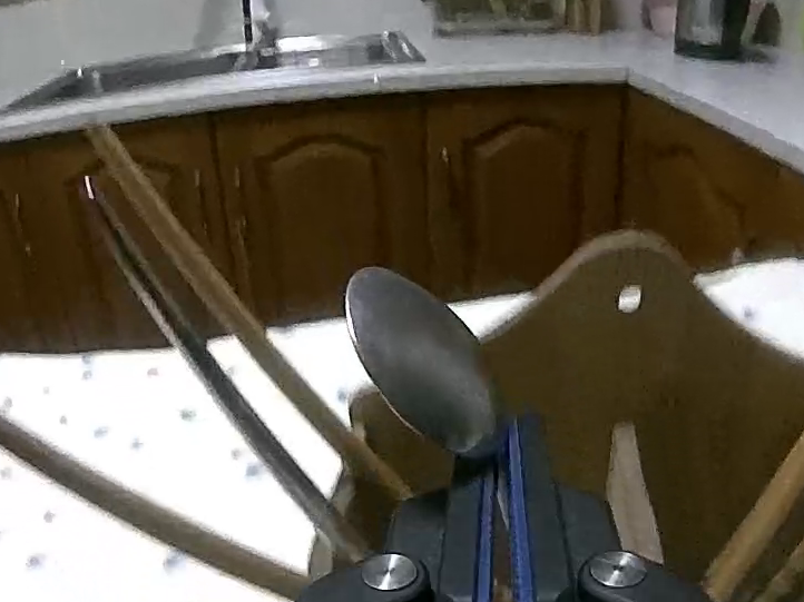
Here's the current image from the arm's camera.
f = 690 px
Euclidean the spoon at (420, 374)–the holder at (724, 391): 105 mm.
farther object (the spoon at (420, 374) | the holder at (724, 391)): The holder.
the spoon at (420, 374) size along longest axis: 37 mm.
